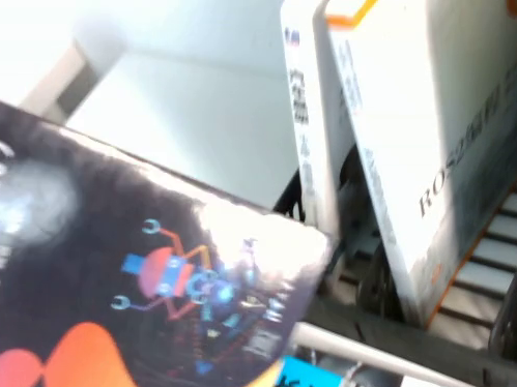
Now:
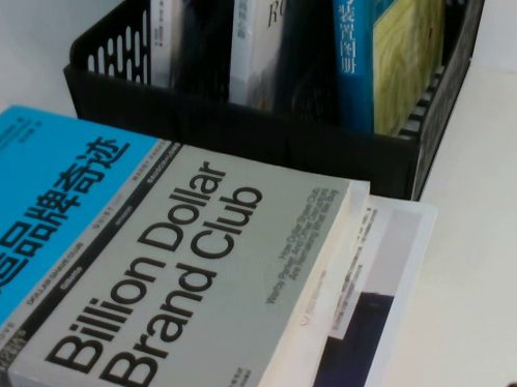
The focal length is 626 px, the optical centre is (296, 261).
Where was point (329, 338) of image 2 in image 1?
out of view
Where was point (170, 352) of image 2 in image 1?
out of view
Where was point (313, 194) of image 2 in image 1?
out of view
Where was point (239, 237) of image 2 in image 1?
out of view
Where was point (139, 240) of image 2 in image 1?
out of view
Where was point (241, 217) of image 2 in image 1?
out of view
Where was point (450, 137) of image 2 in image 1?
out of view
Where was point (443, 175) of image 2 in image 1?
out of view
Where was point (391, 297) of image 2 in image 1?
out of view
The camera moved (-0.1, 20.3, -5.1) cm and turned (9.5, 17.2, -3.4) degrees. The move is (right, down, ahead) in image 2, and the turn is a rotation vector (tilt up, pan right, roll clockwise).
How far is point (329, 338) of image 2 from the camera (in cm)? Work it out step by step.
Match in image 1: out of view, so can't triangulate
Depth ≈ 33.3 cm
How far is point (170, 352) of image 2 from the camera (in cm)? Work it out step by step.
Match in image 1: out of view, so can't triangulate
Depth ≈ 28.7 cm
